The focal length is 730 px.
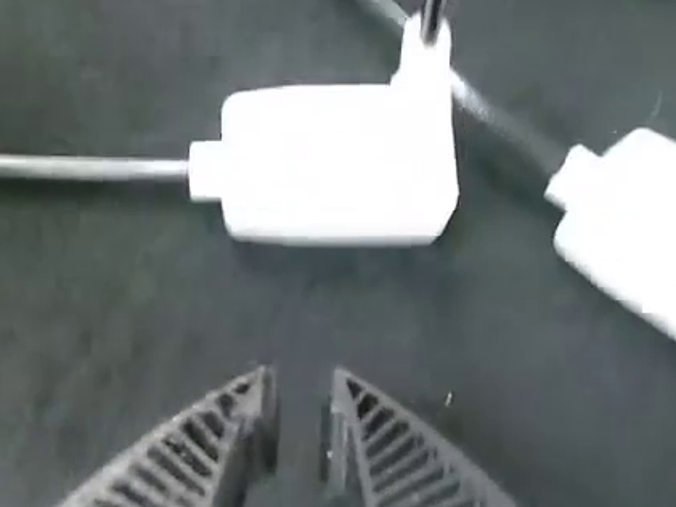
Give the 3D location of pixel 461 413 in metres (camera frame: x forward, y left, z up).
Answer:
(0.154, -0.026, -0.034)

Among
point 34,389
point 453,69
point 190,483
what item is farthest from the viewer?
point 453,69

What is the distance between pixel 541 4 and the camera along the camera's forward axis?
0.18 m

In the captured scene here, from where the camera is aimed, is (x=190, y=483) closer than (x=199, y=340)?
Yes

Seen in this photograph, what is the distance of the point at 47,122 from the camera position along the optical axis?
0.543ft

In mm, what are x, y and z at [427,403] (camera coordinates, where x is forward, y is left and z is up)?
(154, -19, -32)

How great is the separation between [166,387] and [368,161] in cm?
6.3

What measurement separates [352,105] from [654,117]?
0.07 m

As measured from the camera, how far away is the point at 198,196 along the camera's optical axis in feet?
0.53

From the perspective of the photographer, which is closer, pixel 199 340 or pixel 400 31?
pixel 199 340

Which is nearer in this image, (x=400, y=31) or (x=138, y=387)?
(x=138, y=387)

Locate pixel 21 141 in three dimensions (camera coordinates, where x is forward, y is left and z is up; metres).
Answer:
(0.164, 0.071, 0.025)

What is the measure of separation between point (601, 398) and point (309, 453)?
64 mm

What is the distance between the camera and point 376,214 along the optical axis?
0.509ft

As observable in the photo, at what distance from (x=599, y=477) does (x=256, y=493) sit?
7.1 cm

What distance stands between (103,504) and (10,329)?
0.07 meters

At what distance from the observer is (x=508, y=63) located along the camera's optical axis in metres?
0.18

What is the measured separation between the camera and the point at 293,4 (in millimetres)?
180

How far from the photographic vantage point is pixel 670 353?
0.526 feet

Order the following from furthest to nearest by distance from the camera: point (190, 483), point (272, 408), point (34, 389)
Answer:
point (34, 389), point (272, 408), point (190, 483)

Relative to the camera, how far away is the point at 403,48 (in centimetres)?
17.3

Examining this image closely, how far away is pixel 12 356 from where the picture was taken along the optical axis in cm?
15.0
